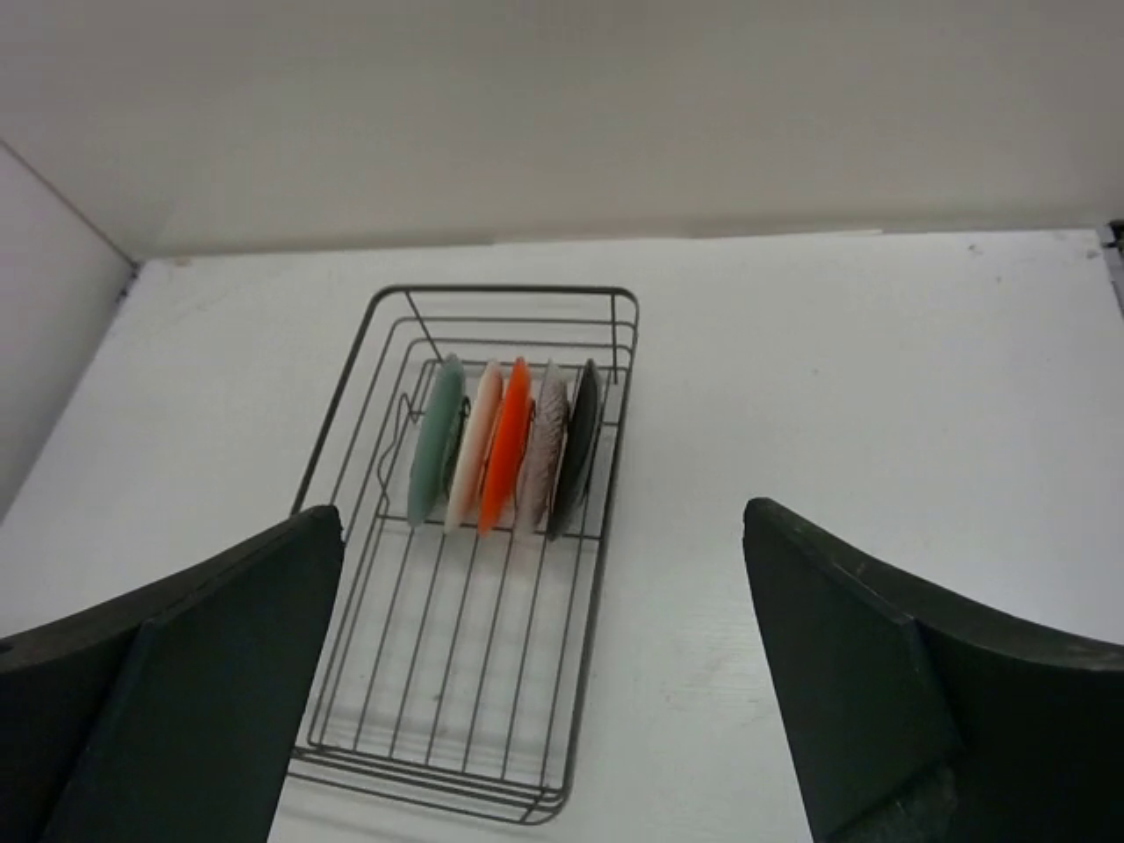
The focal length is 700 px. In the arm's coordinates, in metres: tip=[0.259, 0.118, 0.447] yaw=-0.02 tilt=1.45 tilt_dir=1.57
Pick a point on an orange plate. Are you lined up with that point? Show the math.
Orange plate: at (510, 439)
Spot straight below the gripper: (671, 764)
Gap right in the image: about -0.091 m
Gap up in the image: about 0.207 m
Image right, in the arm's axes = (cos(yaw), sin(yaw)) = (cos(-0.02), sin(-0.02)) = (1.000, -0.020)
Image up, in the arm's axes = (-sin(yaw), cos(yaw)) = (0.020, 1.000)
Move = gap right * image right + gap up * image up = -0.091 * (1.000, -0.020) + 0.207 * (0.020, 1.000) = (-0.087, 0.209) m
New position = tip + move = (0.259, 0.118) + (-0.087, 0.209) = (0.172, 0.327) m
Distance to move = sqrt((-0.087)^2 + 0.209^2) = 0.226 m
Lined up (within 0.02 m)? 0.226 >= 0.02, so no
